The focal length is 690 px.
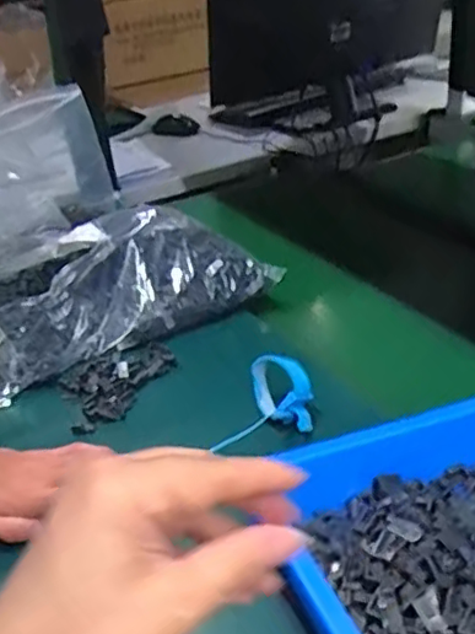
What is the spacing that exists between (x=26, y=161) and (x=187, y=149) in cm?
62.2

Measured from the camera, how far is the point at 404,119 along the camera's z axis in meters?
1.392

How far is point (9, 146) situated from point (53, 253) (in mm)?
124

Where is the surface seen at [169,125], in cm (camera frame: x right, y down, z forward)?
(-14.1, -38.1, 146.3)

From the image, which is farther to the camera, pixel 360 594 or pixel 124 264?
pixel 124 264

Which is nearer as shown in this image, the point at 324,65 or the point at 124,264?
the point at 124,264

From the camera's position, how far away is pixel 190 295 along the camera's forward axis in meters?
0.749

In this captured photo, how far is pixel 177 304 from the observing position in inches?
29.33

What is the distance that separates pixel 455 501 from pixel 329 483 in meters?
0.083

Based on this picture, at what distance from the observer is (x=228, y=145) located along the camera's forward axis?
1.376 meters

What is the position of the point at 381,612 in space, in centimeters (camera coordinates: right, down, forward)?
(8.1, 16.6, 38.2)

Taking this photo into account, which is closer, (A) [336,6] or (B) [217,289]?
(B) [217,289]

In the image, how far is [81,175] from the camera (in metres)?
0.891

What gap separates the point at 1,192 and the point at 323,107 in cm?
83.1

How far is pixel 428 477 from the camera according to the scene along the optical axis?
49.3 cm

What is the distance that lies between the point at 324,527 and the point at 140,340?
0.348 m

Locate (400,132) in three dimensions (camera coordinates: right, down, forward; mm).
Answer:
(300, -338, 1395)

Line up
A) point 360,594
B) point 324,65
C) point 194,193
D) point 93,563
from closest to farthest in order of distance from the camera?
point 93,563
point 360,594
point 194,193
point 324,65

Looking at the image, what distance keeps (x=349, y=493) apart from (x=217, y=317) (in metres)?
0.319

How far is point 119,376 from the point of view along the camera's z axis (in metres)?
0.669

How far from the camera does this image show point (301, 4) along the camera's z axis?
1290 mm

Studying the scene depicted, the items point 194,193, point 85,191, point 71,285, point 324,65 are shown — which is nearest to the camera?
point 71,285

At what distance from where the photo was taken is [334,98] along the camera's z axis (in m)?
1.410
